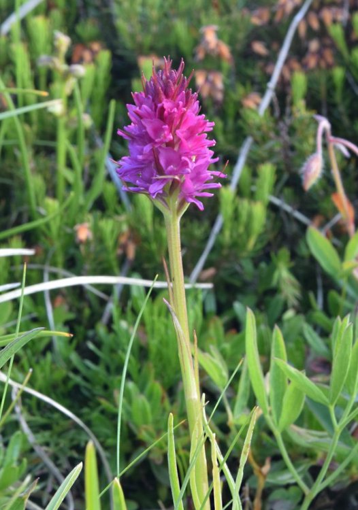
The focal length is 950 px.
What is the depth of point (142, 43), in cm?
33.6
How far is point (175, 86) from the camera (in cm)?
16.5
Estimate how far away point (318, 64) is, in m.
0.336
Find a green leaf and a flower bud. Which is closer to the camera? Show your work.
Green leaf: pixel (254, 362), depth ≈ 19.5 cm
Flower bud: pixel (312, 170), depth ≈ 24.6 cm
Comparison: 19.5 < 24.6
Closer to the camera: green leaf
